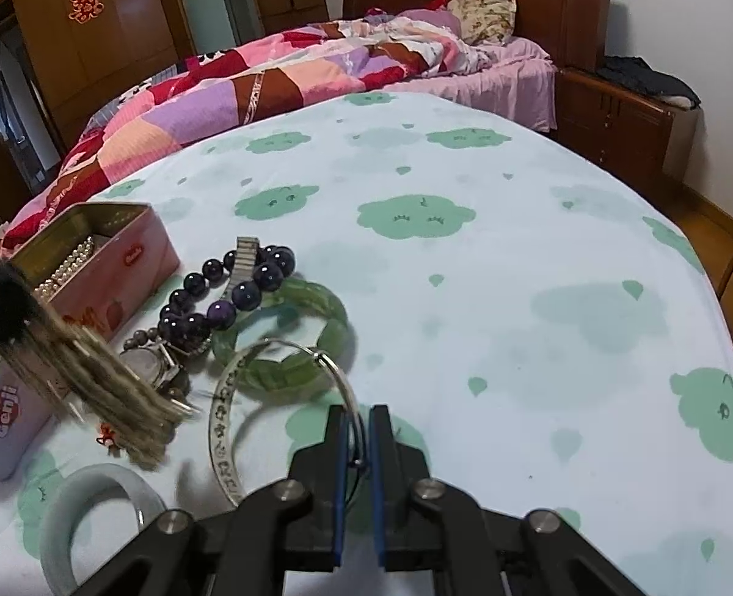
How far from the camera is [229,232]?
0.245m

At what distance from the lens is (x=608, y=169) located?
45.96 inches

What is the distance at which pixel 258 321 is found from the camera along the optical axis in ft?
0.590

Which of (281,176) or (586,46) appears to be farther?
(586,46)

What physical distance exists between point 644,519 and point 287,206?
26.4 cm

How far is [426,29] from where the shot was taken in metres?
1.128

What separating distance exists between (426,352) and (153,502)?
125mm

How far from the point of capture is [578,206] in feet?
0.658

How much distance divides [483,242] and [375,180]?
4.00 inches

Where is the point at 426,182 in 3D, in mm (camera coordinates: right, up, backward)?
(41, 79, -245)

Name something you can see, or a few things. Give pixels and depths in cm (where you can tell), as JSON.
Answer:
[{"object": "red paper double-happiness cutout", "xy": [85, 6]}, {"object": "floral pillow", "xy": [484, 9]}, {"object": "wooden bed", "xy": [426, 58], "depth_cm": 104.8}, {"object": "table", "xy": [517, 284], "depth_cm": 16.7}, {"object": "patchwork quilt", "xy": [255, 82], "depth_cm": 86.8}, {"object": "matching wooden nightstand", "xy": [621, 113], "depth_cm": 98.8}]

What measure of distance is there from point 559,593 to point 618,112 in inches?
58.42

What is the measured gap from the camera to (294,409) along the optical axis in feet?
0.464

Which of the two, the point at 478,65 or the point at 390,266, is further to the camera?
the point at 478,65

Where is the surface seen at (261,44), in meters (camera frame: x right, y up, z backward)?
(-0.367, 0.927, -1.091)

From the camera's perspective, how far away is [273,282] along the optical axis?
0.541 ft

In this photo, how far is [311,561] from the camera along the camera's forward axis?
0.061m

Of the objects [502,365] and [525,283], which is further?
[525,283]
